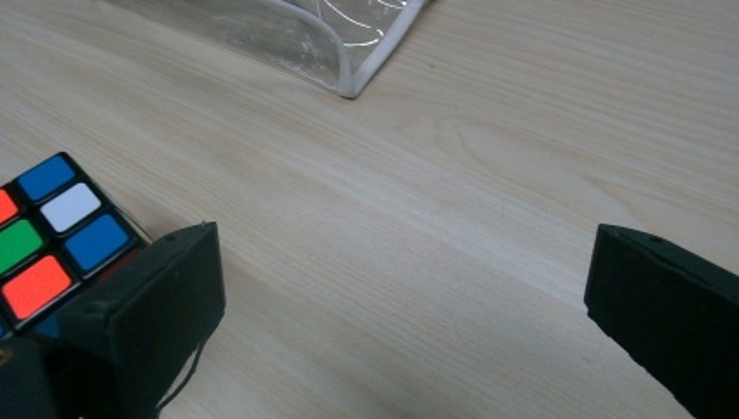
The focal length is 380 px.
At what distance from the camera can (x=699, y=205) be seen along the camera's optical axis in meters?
0.176

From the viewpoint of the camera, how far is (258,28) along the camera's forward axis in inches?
10.50

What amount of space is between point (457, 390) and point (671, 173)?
15.2cm

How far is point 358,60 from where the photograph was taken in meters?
0.239

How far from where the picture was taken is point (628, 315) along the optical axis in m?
0.075

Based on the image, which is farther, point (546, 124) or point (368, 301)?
point (546, 124)

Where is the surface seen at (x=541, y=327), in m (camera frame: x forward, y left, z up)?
(0.150, -0.068, -0.047)

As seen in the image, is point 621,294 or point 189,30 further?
point 189,30

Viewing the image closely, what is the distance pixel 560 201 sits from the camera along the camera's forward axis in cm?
18.0

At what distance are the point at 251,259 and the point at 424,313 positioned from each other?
0.262ft

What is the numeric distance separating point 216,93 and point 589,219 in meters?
0.218

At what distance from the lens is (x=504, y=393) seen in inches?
5.43

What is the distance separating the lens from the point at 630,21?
0.836 feet

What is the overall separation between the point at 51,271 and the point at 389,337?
0.370ft

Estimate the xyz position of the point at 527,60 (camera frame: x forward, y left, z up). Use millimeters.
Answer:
(237, -100, 93)

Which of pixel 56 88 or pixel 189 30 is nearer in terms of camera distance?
pixel 56 88

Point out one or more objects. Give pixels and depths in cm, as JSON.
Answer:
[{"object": "cube", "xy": [53, 229], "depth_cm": 11.5}, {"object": "pouch", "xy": [288, 30], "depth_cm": 26.2}]

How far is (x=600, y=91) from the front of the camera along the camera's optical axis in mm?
220
